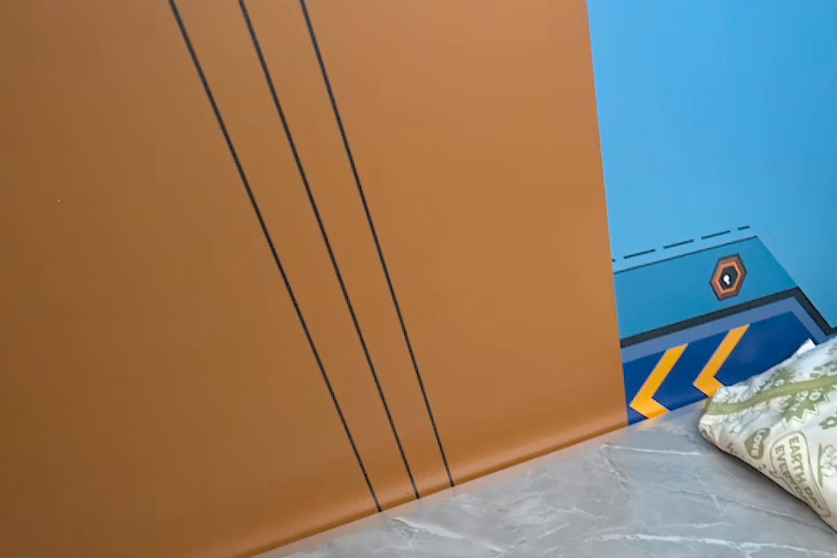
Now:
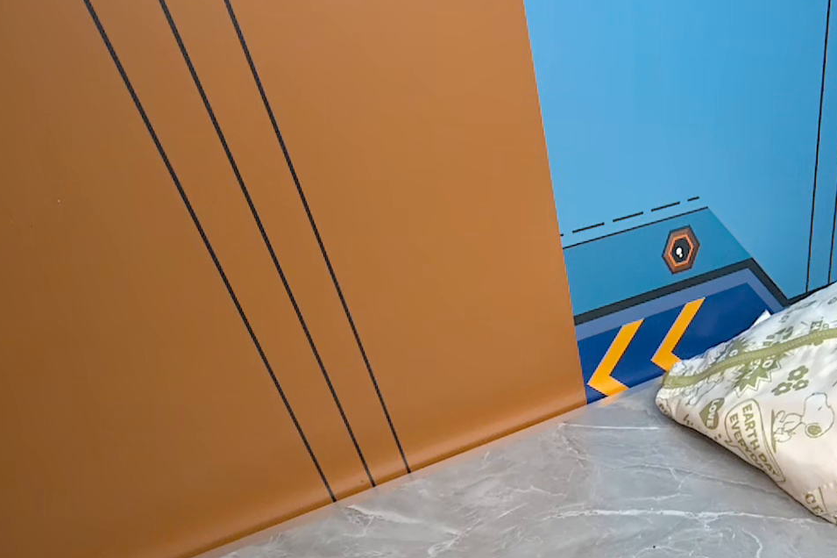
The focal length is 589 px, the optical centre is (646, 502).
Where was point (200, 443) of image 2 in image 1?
[258, 450]
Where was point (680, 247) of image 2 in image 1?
[728, 275]
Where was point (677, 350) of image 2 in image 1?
[720, 375]
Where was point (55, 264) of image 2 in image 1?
[137, 276]
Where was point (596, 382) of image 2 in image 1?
[638, 403]
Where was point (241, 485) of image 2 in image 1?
[293, 492]
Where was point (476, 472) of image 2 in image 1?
[519, 489]
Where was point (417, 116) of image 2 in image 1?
[483, 143]
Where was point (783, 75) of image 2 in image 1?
out of view
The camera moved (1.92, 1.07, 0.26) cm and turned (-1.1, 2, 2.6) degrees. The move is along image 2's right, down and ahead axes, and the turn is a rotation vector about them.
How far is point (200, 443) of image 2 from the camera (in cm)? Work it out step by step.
In image 1: (258, 450)
Lens distortion: small
Corrected for the turn = (258, 450) rotated by (1.1, -2, -2.6) degrees = (225, 456)
Disparity in x = 225 − 200 = 25 px
Pixels from centre = 225 − 646 = -421 px
Depth = (focal length × move right − pixels from centre × move ahead) ÷ disparity = (589 × 1.92 − (-421) × 0.26) ÷ 25 = (1130.88 − (-109.46)) ÷ 25 = 1240.34 ÷ 25 = 49.6 cm
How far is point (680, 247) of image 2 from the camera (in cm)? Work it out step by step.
In image 1: (728, 275)
Lens distortion: small, but non-square pixels can throw off triangulation
Estimated depth ≈ 63.5 cm
